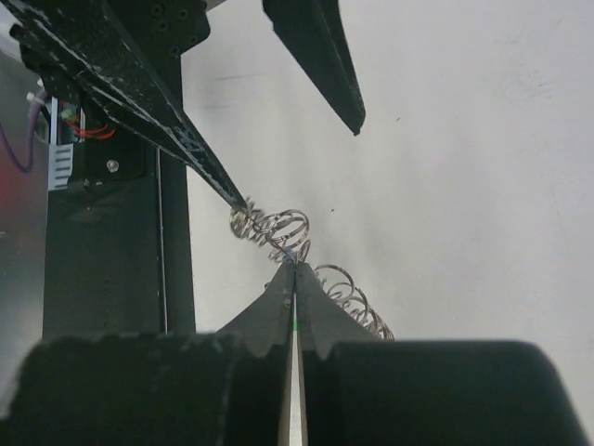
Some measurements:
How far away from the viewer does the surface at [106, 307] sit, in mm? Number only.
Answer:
397
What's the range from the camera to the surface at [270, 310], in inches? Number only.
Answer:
3.7
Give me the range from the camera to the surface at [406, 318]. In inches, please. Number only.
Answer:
15.9
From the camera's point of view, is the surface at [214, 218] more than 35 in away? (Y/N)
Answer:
N
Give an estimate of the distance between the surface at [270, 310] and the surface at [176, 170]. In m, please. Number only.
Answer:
0.386
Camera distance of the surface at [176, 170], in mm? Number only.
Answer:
441
